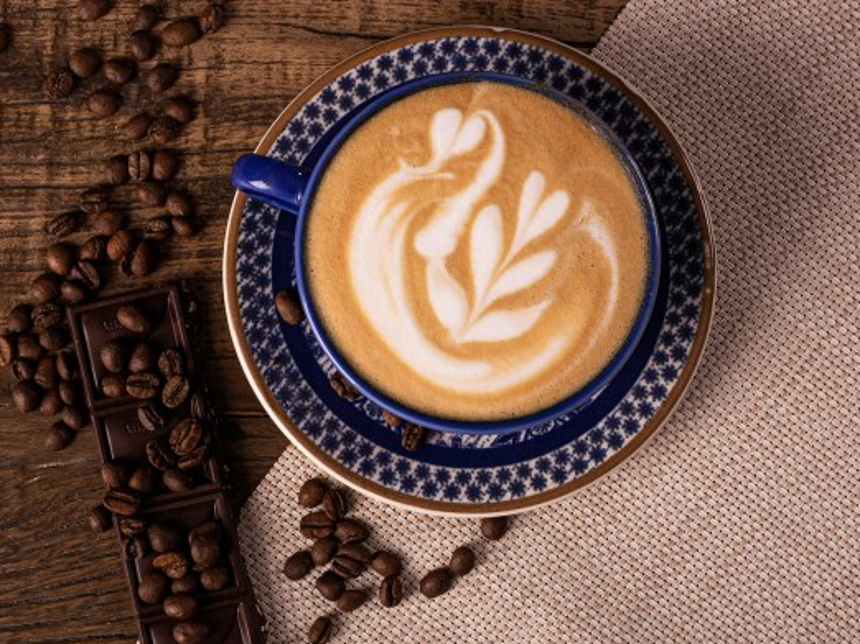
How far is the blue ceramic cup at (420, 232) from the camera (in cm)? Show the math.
Opposite edges: (308, 324), (642, 175)
Real span ≈ 11.0 cm
Span in pixels = √((642 − 308)² + (324 − 175)²) = 366 px
Focal length ≈ 2580 px
Depth = focal length × real span ÷ span in pixels = 2580 × 11.0 ÷ 366 = 77.5 cm
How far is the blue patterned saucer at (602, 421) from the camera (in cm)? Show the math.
Opposite edges: (223, 268), (714, 268)
Real span ≈ 15.4 cm
Span in pixels = 714 − 223 = 491 px
Depth = focal length × real span ÷ span in pixels = 2580 × 15.4 ÷ 491 = 80.9 cm
